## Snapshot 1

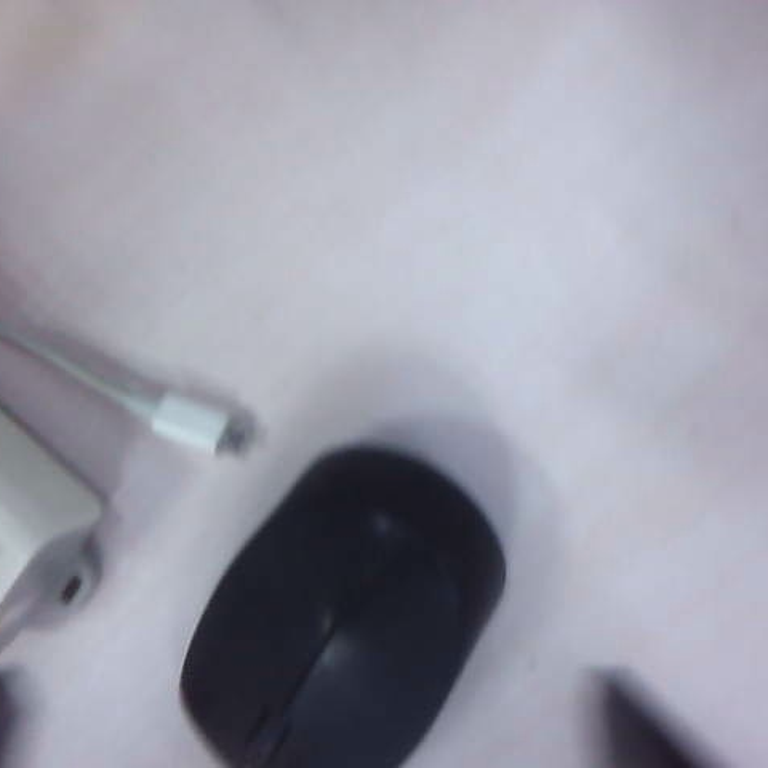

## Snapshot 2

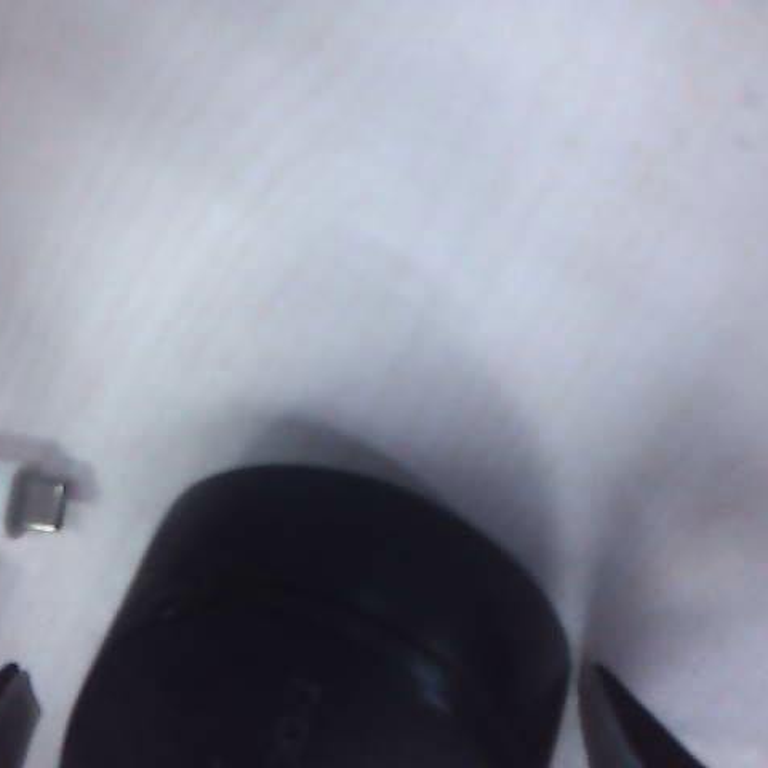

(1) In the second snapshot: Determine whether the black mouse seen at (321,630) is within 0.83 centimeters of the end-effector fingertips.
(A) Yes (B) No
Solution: B
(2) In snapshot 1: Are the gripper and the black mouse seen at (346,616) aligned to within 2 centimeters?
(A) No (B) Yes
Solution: A
